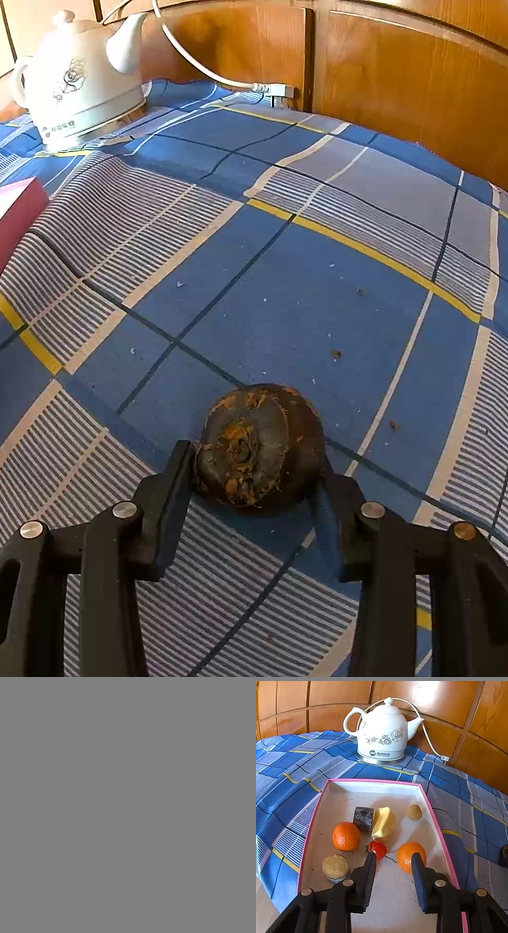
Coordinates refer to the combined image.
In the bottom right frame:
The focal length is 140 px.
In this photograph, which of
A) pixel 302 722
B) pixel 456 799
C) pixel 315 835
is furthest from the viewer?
pixel 302 722

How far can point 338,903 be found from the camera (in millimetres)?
56

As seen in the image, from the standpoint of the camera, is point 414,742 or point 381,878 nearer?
point 381,878

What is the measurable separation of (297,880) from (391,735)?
36.8 centimetres

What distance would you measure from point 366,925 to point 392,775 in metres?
0.32

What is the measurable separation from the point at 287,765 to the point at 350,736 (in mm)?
317

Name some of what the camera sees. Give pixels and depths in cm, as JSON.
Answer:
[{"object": "dark chunk", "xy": [363, 818], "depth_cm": 19.2}, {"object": "small red fruit", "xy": [378, 849], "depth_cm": 17.1}, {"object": "pink-rimmed tray", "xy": [420, 833], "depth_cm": 22.1}, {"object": "white ceramic kettle", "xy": [382, 734], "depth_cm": 33.0}]

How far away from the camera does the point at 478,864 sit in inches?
7.45

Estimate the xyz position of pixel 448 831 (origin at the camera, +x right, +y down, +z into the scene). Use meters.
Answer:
(0.112, 0.040, 0.212)

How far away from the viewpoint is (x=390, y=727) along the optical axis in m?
0.32

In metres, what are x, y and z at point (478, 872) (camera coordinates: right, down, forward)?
(0.165, 0.110, 0.177)

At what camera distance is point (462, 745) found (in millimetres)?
433

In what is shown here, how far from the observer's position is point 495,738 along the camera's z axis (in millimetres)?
343

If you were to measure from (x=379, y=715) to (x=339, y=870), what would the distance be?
0.36 meters

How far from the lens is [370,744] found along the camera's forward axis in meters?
0.35

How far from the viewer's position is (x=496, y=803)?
35.6 centimetres

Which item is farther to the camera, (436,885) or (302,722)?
(302,722)

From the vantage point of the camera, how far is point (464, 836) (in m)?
0.23
